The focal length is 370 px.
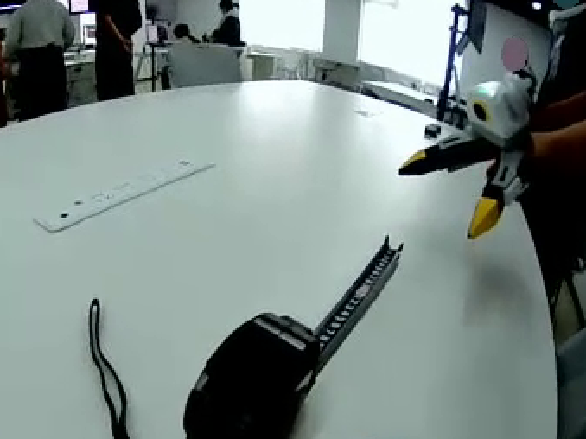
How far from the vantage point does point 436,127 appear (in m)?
1.413

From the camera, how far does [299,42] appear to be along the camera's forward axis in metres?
5.705

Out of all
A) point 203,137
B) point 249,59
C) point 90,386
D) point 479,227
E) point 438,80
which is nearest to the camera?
point 90,386

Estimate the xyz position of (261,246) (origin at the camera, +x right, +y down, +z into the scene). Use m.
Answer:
(-0.034, 0.029, 0.395)

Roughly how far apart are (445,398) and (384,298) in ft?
0.408

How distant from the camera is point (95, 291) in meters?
0.280

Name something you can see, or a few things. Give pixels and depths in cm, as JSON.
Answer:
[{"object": "case", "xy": [249, 396], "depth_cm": 15.4}]

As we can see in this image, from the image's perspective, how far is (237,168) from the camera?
1.940ft

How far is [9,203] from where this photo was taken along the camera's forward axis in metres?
0.384

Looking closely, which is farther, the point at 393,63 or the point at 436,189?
the point at 393,63

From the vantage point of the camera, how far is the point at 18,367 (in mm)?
189

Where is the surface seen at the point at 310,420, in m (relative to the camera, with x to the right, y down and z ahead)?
(0.019, 0.133, 0.221)

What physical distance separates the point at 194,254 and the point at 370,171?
46.2 centimetres

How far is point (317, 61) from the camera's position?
18.516 feet

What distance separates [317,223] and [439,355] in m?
0.227

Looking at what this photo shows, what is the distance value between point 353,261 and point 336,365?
0.156 m

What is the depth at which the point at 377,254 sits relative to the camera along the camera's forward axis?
40.4cm

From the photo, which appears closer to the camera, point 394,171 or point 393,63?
point 394,171
